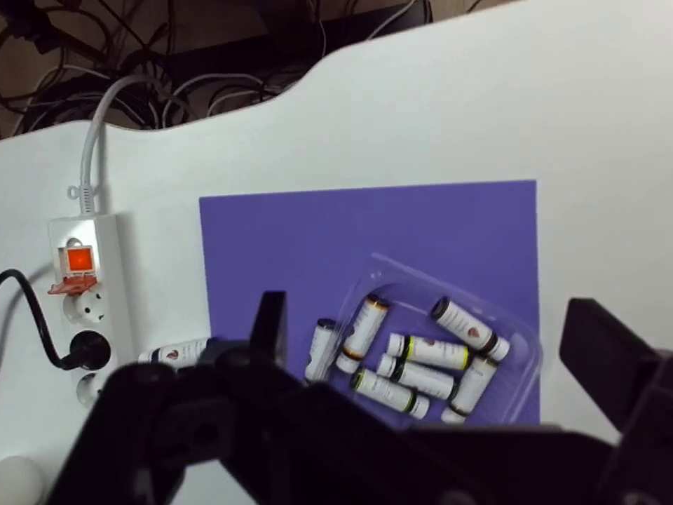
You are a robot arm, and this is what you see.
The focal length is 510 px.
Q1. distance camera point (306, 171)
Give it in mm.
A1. 496 mm

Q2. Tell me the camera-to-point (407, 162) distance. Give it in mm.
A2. 493 mm

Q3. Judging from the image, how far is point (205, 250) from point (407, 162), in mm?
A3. 215 mm

